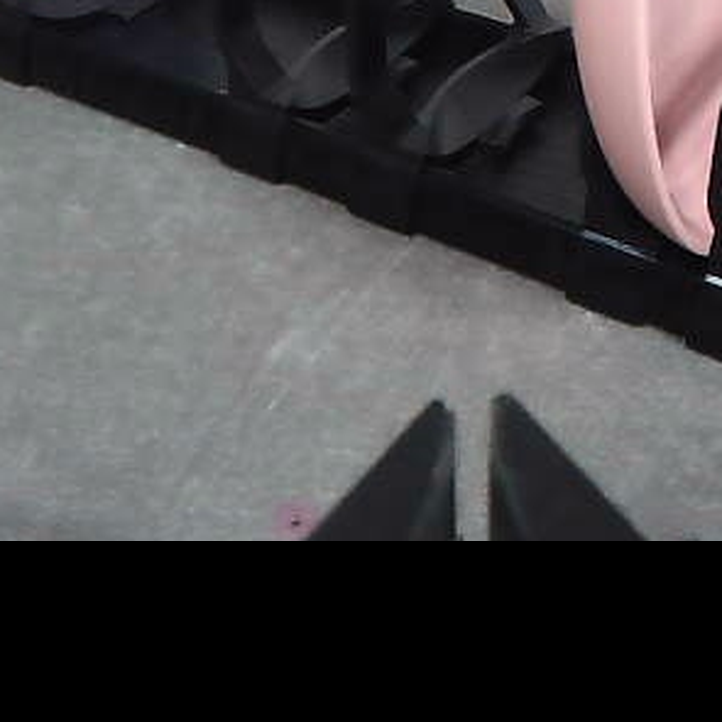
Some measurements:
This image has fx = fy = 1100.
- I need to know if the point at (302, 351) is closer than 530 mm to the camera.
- Yep
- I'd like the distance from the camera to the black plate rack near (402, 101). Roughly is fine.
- 341 mm
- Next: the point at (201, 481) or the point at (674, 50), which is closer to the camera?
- The point at (201, 481)
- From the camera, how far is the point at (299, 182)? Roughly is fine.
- 360 mm
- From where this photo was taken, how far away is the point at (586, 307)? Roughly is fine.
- 314 mm
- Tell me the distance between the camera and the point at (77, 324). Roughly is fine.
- 313 mm
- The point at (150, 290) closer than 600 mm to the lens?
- Yep
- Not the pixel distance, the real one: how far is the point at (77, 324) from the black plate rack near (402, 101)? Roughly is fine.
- 115 mm
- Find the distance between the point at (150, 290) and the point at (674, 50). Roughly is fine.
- 167 mm
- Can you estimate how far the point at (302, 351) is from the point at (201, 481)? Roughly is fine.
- 48 mm
